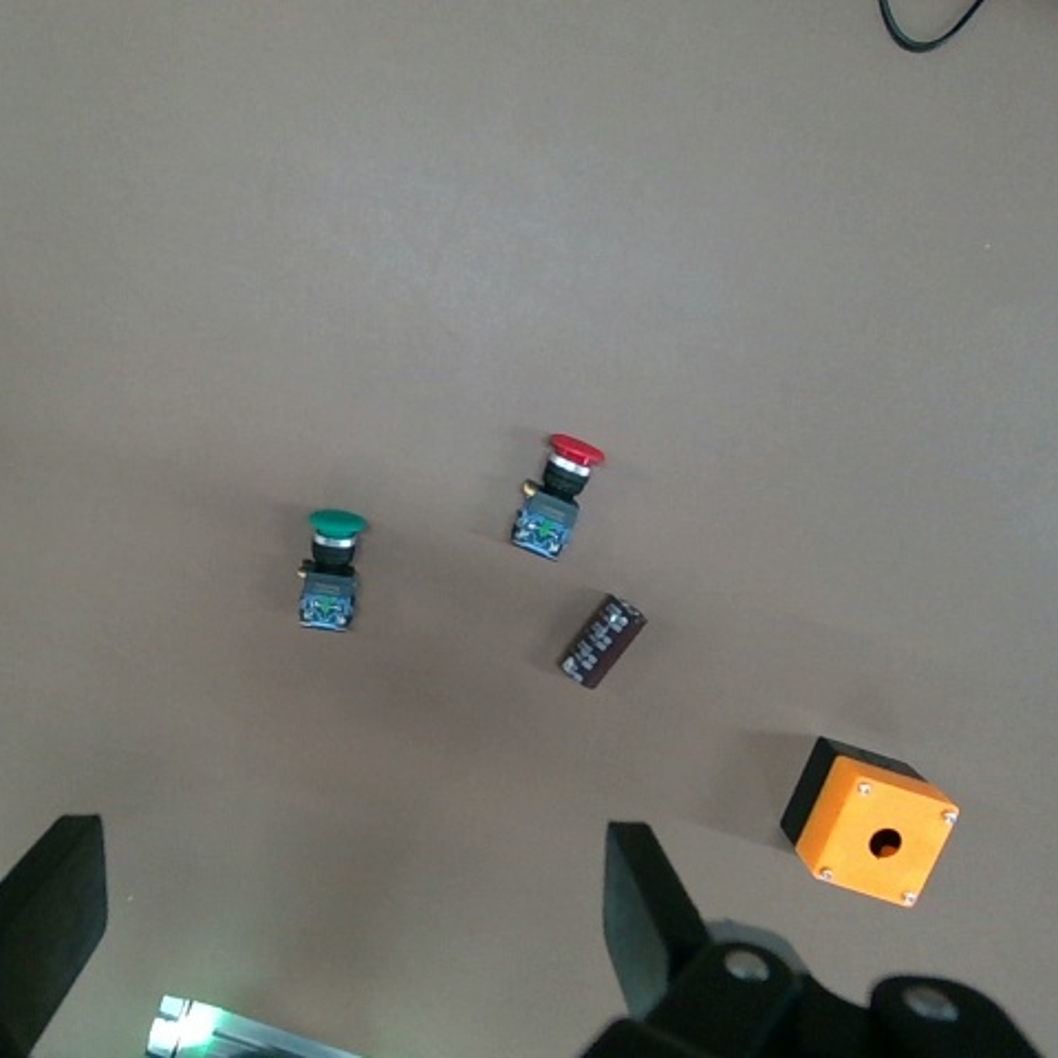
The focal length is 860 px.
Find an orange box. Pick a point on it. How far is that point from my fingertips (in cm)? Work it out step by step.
Where the fingertips would meet: at (363, 843), depth ≈ 16.4 cm
Orange box: at (867, 821), depth ≈ 55.7 cm
Forward = object depth − fingertip depth = 55.7 − 16.4 = 39.3 cm
Right of the fingertips ≈ 30.5 cm
Down from the fingertips ≈ 13.0 cm
Straight-line distance = √(forward² + right² + down²) = √(39.3² + 30.5² + 13.0²) = 51.4 cm
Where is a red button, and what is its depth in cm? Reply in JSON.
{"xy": [569, 446], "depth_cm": 55.7}
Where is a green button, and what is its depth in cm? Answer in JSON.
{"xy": [333, 523], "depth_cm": 57.2}
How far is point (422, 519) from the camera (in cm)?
59.6
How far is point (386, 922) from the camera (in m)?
0.661
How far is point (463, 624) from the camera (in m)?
0.610
